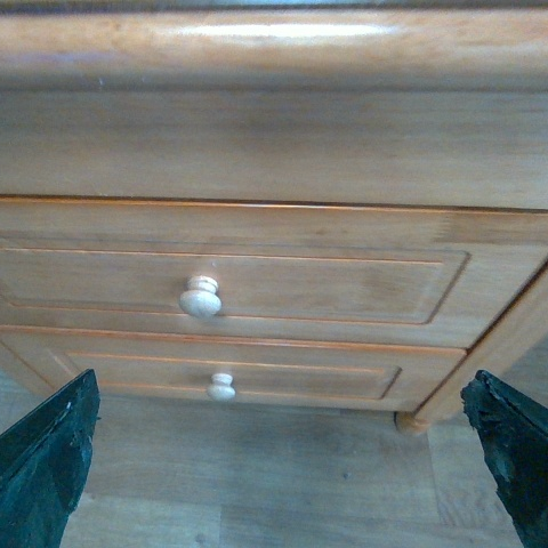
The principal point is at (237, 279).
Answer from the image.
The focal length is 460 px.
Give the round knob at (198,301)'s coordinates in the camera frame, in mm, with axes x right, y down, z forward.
(-23, 13, 259)
